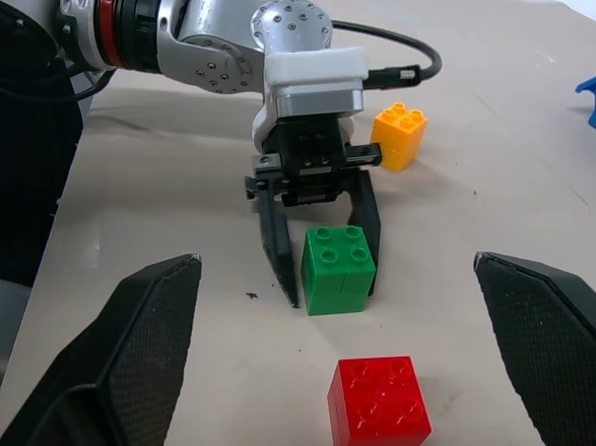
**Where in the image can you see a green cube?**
(336, 268)

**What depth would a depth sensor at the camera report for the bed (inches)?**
I can't spot any bed.

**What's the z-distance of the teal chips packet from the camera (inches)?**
This image doesn't seem to have a teal chips packet in it.

